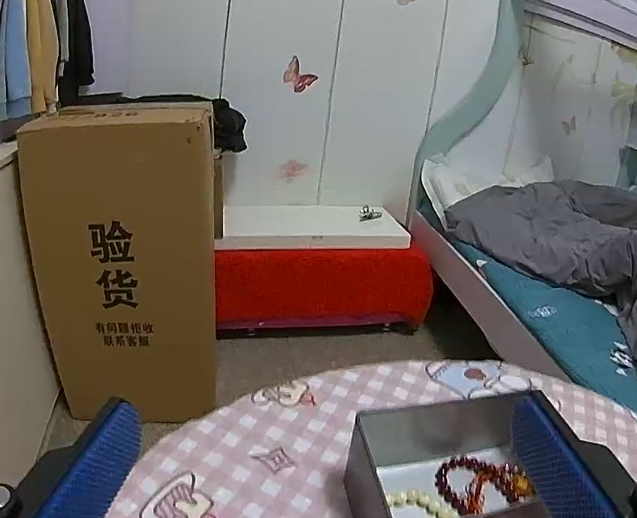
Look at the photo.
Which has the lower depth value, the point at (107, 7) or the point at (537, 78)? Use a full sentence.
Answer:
Weighing the point at (107, 7) against the point at (537, 78) for camera distance, the nearer is the point at (107, 7).
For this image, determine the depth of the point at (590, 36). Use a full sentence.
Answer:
The picture puts the point at (590, 36) at a depth of 1.63 m.
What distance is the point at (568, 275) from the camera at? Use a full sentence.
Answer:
The estimated depth of the point at (568, 275) from the camera is 1.20 m.
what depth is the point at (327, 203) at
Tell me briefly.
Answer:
The point at (327, 203) is at a depth of 1.80 m.
